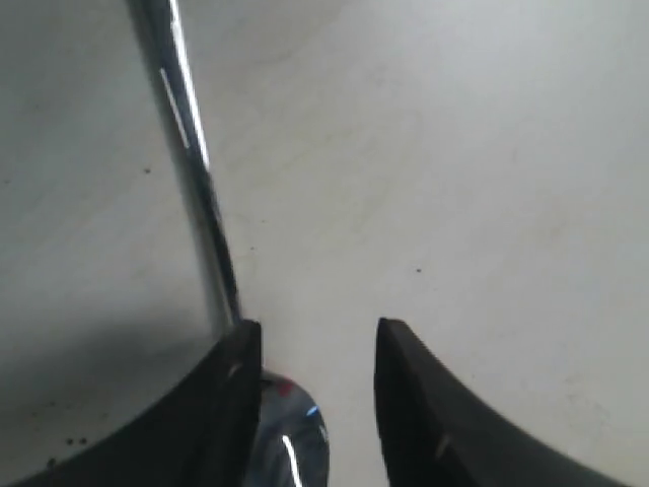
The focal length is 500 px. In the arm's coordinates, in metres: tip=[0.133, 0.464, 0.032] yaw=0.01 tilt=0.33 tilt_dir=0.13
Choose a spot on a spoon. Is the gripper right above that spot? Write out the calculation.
Spoon: pixel (198, 162)
Where the gripper would land: (280, 289)
Gap right in the image: about -0.023 m
Gap up in the image: about 0.041 m
Image right, in the arm's axes = (cos(yaw), sin(yaw)) = (cos(0.01), sin(0.01)) = (1.000, 0.010)
Image up, in the arm's axes = (-sin(yaw), cos(yaw)) = (-0.010, 1.000)
Move = gap right * image right + gap up * image up = -0.023 * (1.000, 0.010) + 0.041 * (-0.010, 1.000) = (-0.023, 0.041) m
New position = tip + move = (0.133, 0.464) + (-0.023, 0.041) = (0.110, 0.505) m
Distance to move = sqrt((-0.023)^2 + 0.041^2) = 0.047 m
Lined up (within 0.02 m)? 0.047 >= 0.02, so no
